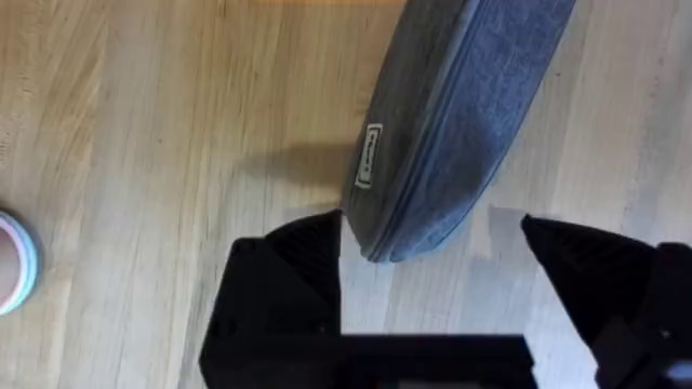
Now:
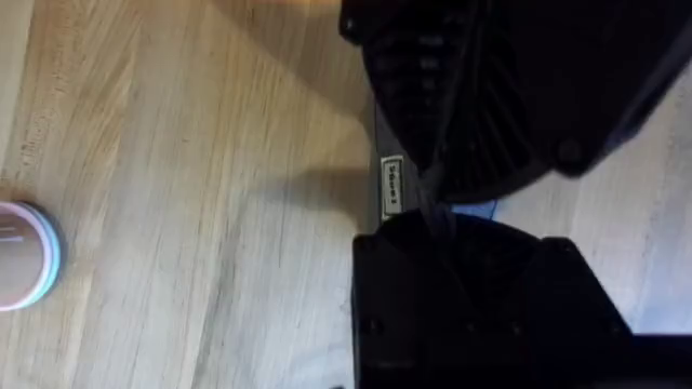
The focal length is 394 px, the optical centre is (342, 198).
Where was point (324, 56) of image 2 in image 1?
[300, 50]
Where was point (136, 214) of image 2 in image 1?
[114, 216]
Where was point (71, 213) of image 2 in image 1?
[47, 217]
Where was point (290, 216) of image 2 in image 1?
[270, 214]
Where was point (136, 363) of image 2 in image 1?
[121, 366]
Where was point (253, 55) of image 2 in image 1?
[227, 51]
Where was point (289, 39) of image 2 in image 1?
[263, 33]
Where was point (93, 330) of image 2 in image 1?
[75, 334]
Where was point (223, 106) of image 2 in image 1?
[198, 104]
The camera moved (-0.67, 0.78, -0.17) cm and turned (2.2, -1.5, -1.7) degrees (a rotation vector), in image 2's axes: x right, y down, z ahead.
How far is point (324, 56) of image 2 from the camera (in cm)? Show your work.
Match in image 1: (300, 50)
Lens distortion: small
Corrected for the turn = (300, 50) rotated by (-2.2, 1.5, 1.7) degrees = (315, 66)
Disparity in y = 66 - 56 = 10 px
Pixels from centre = 66 - 198 = -132 px
Depth = (focal length * move down - pixels from centre * move ahead) / disparity = (394 * 0.78 - (-132) * (-0.17)) / 10 = (307.32 - 22.44) / 10 = 284.88 / 10 = 28.5 cm
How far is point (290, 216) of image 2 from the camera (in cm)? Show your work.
Match in image 1: (270, 214)
Lens distortion: small
Corrected for the turn = (270, 214) rotated by (-2.2, 1.5, 1.7) degrees = (280, 227)
Disparity in y = 227 - 216 = 11 px
Pixels from centre = 227 - 198 = 29 px
Depth = (focal length * move down - pixels from centre * move ahead) / disparity = (394 * 0.78 - 29 * (-0.17)) / 11 = (307.32 - (-4.93)) / 11 = 312.25 / 11 = 28.4 cm
